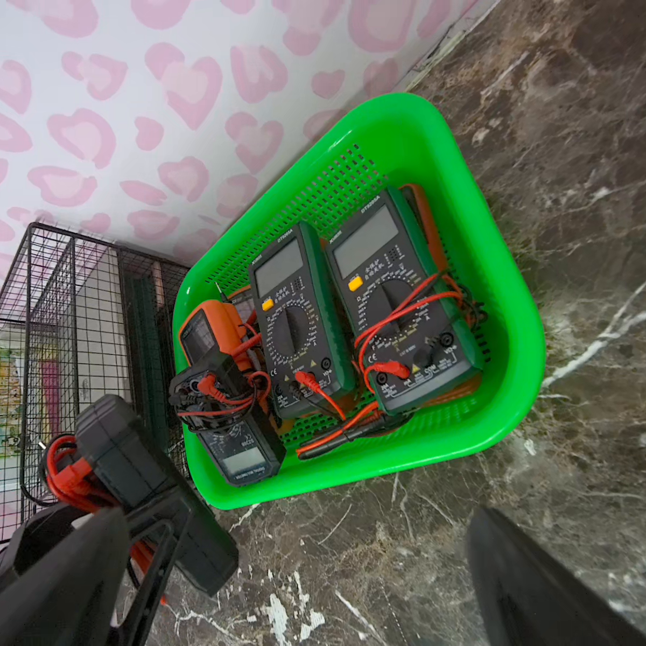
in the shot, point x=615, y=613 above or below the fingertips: below
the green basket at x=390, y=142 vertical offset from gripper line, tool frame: up: 0.079 metres
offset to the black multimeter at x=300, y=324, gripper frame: right: 0.003 metres, then down: 0.059 metres, then forward: 0.232 metres
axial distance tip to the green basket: 0.288 metres
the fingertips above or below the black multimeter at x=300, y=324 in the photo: below
